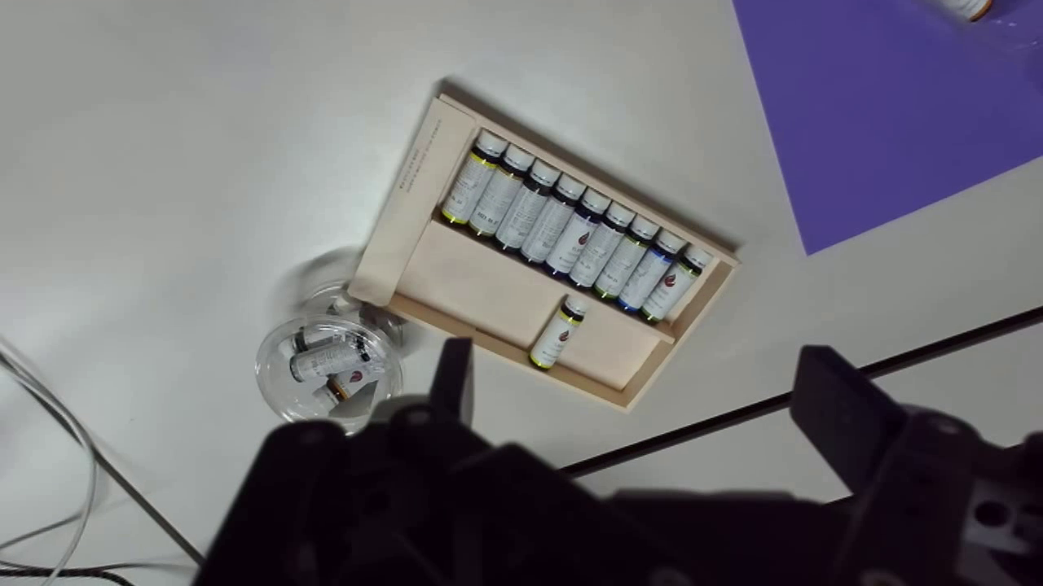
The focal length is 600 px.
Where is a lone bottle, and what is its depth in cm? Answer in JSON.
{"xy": [556, 338], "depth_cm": 53.4}
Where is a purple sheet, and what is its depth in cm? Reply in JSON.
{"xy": [880, 122], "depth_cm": 47.8}
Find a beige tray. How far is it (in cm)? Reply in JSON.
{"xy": [407, 204], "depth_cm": 47.0}
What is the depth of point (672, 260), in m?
0.507
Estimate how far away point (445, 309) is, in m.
0.541
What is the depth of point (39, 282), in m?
0.516
